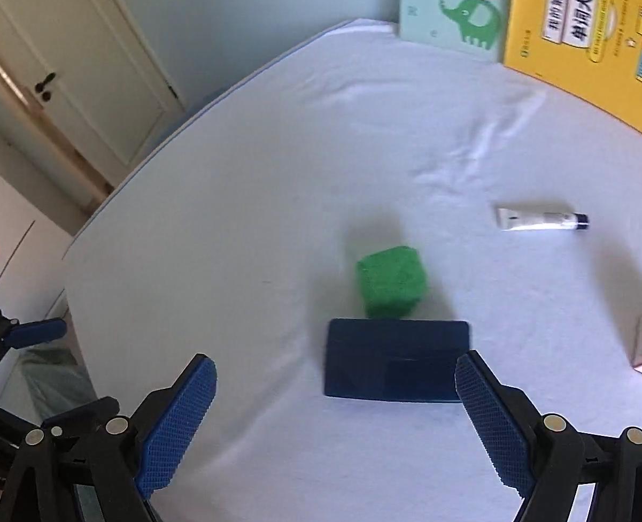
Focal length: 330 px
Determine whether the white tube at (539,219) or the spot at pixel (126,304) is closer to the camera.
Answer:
The white tube at (539,219), it seems.
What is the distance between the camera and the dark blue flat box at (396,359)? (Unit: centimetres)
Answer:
Close to 18.6 centimetres.
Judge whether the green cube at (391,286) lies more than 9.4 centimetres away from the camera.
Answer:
Yes
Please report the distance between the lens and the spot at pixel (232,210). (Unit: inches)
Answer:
Close to 12.6 inches.
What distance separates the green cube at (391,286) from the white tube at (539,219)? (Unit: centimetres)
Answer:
Close to 13.6 centimetres.
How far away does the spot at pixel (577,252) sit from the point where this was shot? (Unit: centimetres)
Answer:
Approximately 20.3 centimetres.
